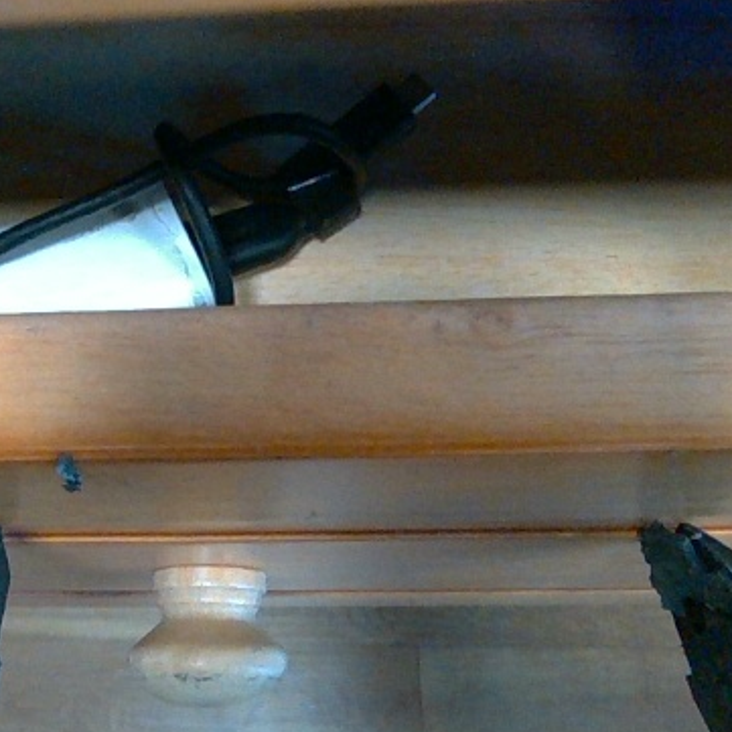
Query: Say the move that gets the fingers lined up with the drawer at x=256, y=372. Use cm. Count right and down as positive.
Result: (-0.8, -2.8)
